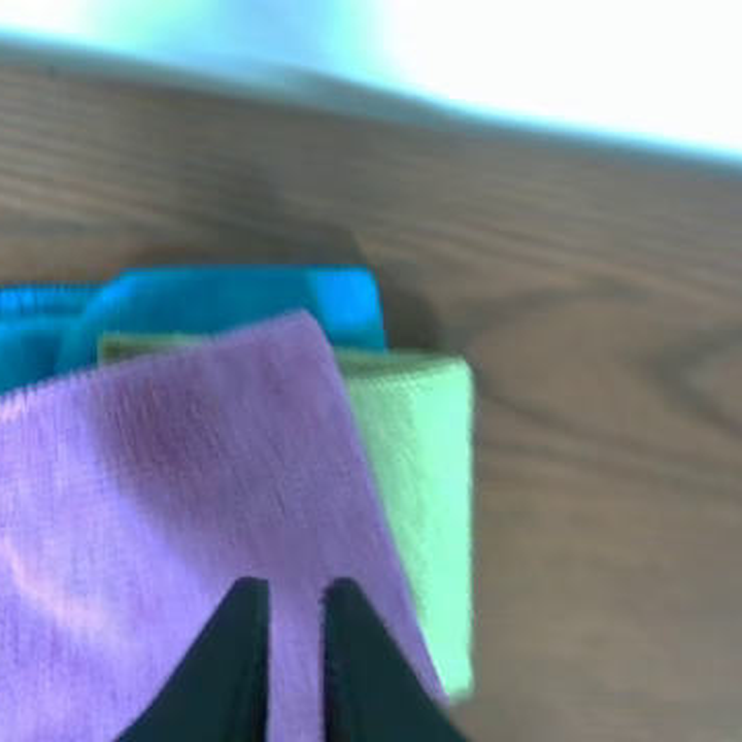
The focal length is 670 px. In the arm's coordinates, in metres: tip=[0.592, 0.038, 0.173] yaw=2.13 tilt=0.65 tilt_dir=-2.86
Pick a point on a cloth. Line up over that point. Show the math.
Cloth: pixel (62, 522)
Spot straight below the gripper: (217, 549)
Offset right in the picture: about -0.042 m
Offset up in the picture: about 0.007 m
Picture right, in the arm's axes = (cos(yaw), sin(yaw)) = (cos(2.13), sin(2.13)) = (-0.531, 0.848)
Picture up, in the arm's axes = (-sin(yaw), cos(yaw)) = (-0.848, -0.531)
Move = offset right * picture right + offset up * picture up = -0.042 * (-0.531, 0.848) + 0.007 * (-0.848, -0.531) = (0.016, -0.039) m
Goal = tip + move = (0.592, 0.038) + (0.016, -0.039) = (0.608, -0.001) m
Length of the move = sqrt(0.016^2 + (-0.039)^2) = 0.042 m
Lined up already (within 0.02 m)? 0.042 >= 0.02, so no
